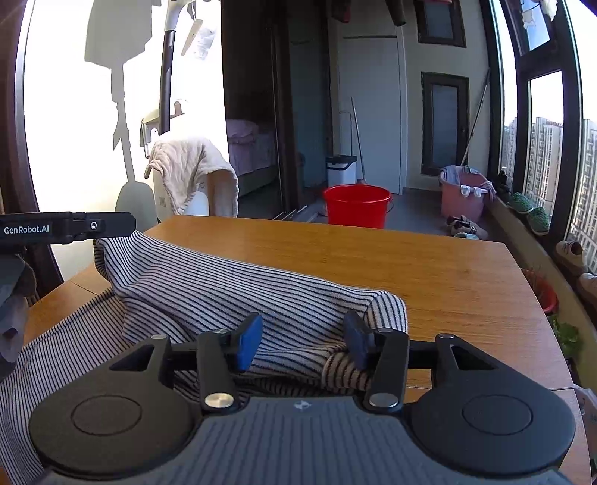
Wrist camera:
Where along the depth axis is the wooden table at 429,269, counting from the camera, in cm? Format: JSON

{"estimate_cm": 29.3}

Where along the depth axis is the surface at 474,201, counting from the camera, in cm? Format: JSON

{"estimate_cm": 163.5}

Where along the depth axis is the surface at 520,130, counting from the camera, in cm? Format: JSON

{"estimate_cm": 126.6}

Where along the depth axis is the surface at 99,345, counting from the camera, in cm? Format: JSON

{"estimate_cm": 17.6}

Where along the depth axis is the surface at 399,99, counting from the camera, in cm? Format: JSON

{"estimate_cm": 205.4}

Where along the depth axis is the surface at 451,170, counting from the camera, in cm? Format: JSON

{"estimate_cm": 190.7}

